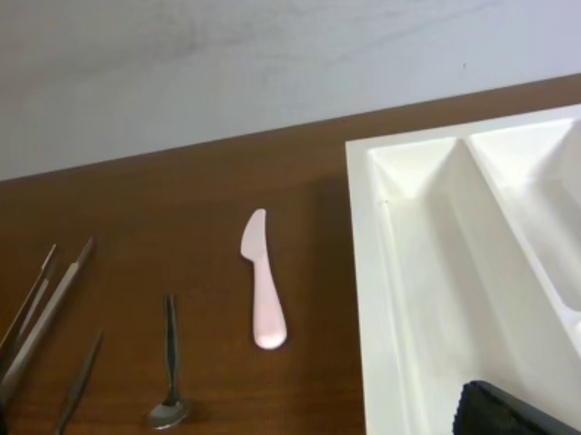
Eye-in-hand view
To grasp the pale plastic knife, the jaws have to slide right.
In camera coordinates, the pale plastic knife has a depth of 0.32 m.
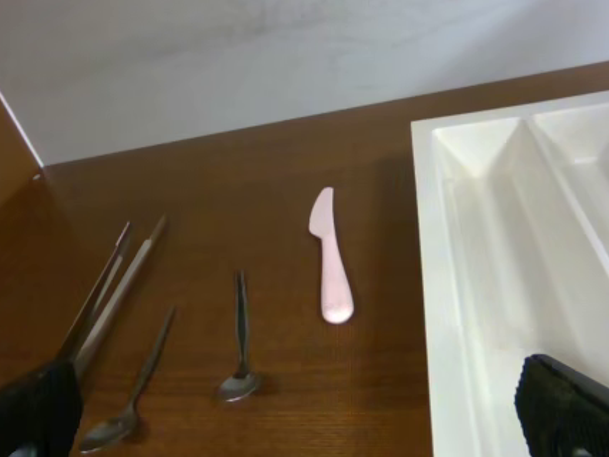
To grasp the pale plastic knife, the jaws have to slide right.
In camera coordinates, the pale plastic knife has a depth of 0.32 m.
